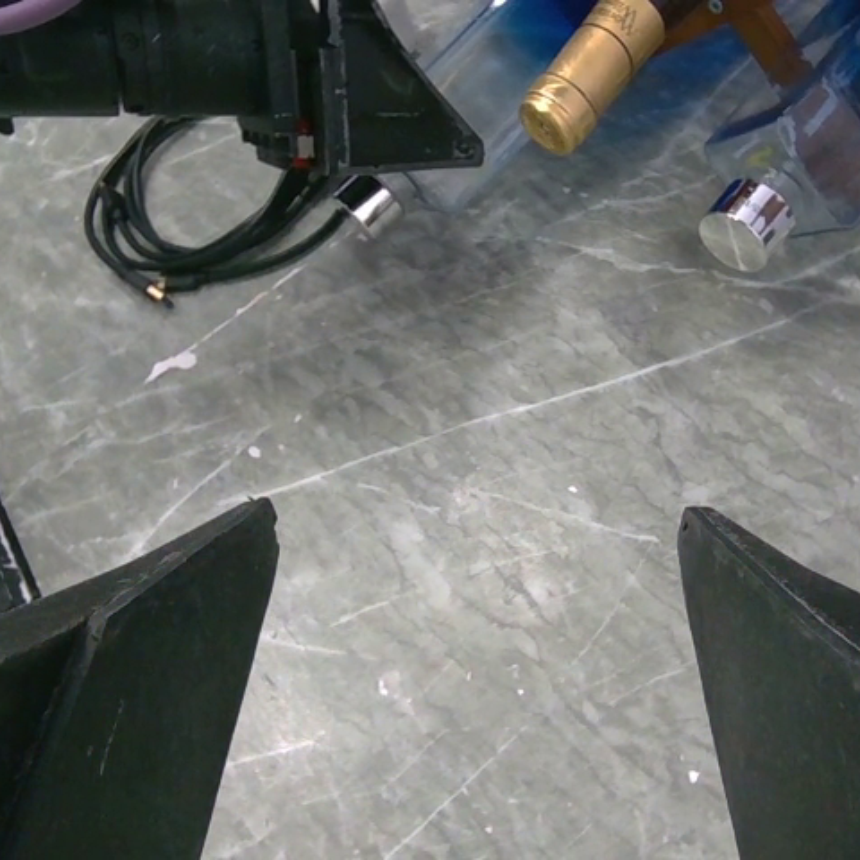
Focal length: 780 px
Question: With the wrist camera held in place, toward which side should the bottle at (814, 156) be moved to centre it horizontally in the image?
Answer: left

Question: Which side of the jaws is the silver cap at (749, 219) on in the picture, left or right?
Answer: right

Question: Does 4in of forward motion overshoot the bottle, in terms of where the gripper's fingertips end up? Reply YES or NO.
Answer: NO

